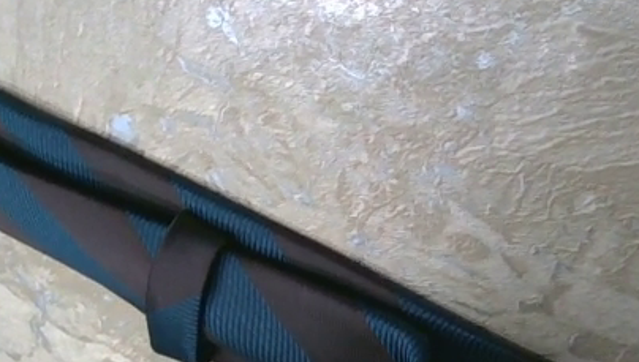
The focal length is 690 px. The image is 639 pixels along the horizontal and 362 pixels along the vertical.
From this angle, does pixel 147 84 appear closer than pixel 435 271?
No

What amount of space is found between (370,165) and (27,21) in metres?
0.094

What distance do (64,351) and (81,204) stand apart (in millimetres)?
99

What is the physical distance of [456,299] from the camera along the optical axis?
145 mm

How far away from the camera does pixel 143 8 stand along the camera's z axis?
153 mm

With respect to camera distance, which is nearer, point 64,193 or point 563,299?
point 563,299

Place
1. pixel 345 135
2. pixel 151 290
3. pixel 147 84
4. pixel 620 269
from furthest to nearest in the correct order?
1. pixel 151 290
2. pixel 147 84
3. pixel 345 135
4. pixel 620 269

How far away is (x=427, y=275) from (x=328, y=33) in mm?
55

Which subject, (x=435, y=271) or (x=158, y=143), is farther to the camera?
(x=158, y=143)

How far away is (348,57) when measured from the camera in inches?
5.11

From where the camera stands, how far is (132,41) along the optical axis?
16.1 cm

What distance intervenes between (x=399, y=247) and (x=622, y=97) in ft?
0.196

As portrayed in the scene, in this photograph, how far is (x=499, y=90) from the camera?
0.115m

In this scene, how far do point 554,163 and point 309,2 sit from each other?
5.3 cm

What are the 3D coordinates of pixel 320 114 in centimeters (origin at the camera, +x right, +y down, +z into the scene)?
(0.1, -1.3, 14.1)

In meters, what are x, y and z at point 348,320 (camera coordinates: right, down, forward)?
(0.007, 0.032, 0.159)

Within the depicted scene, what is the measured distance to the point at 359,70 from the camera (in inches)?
5.11

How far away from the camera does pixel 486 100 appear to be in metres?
0.118

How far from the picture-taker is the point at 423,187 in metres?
0.135

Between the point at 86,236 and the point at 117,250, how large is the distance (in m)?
0.011

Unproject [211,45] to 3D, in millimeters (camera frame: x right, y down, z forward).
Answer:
(-21, -28, 148)

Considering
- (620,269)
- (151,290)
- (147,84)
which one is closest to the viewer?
(620,269)

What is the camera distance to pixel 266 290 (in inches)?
6.67
